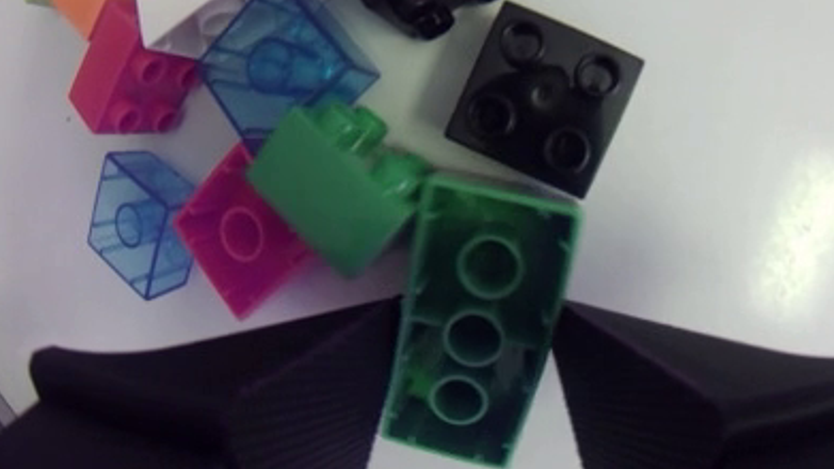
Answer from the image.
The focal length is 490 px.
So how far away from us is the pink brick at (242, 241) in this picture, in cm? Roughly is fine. Maybe 11 centimetres.
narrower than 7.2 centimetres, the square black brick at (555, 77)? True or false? True.
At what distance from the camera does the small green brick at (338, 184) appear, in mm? 92 millimetres from the camera.
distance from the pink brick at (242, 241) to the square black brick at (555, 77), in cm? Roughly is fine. Roughly 8 centimetres in a straight line.
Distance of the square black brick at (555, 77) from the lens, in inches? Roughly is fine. Somewhere near 4 inches.
